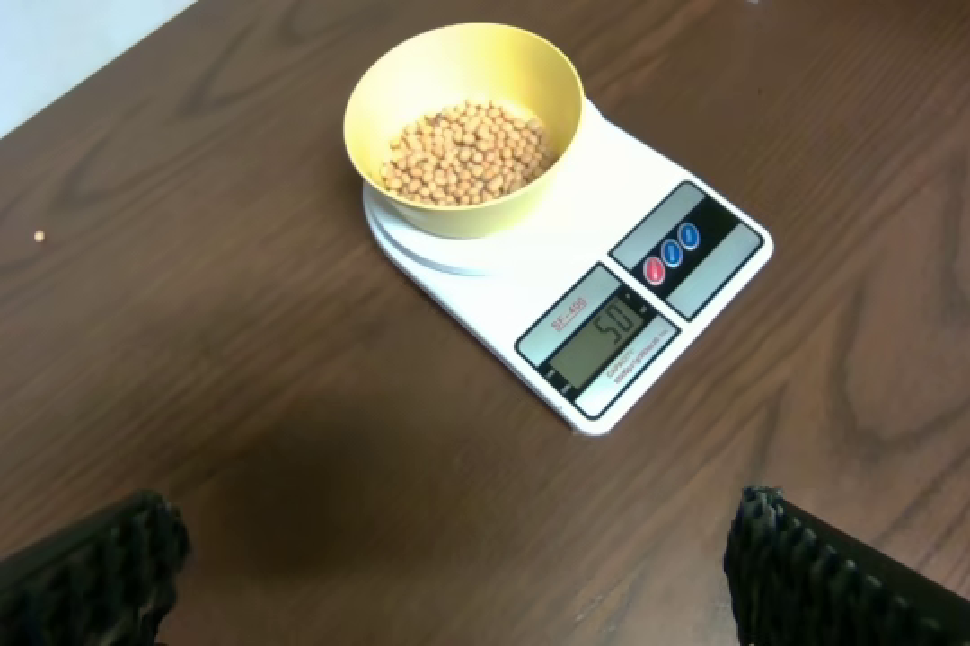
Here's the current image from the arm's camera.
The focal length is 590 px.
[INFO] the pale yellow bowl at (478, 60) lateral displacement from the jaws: 1 cm to the right.
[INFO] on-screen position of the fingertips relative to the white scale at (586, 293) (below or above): Below.
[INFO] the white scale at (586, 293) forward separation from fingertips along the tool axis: 21 cm.
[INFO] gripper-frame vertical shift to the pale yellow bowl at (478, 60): 6 cm up.
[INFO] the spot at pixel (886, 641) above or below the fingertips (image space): Below.
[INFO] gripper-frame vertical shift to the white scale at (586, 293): 5 cm down.
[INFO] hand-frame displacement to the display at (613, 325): 8 cm to the right; 6 cm down; 20 cm forward.
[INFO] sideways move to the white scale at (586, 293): 7 cm to the right.
